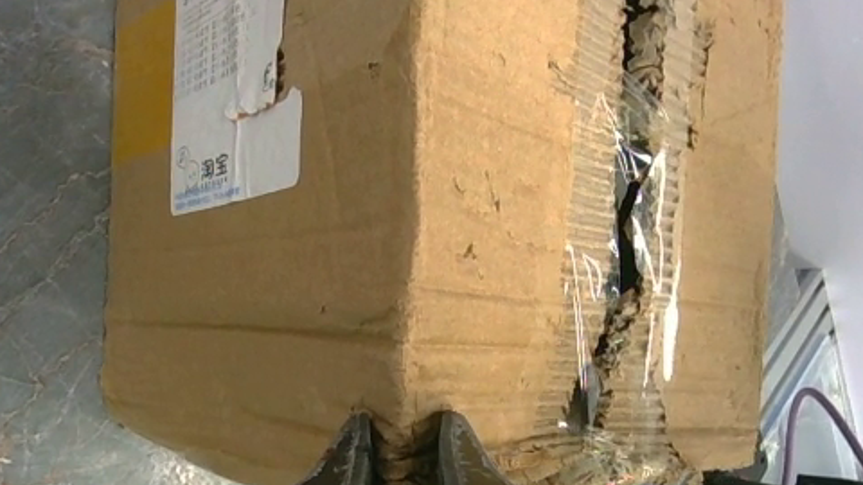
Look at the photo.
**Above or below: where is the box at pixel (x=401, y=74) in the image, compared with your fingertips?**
In the image, the box at pixel (x=401, y=74) is above the fingertips.

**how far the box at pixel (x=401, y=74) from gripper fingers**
Distance is 7.2 centimeters.

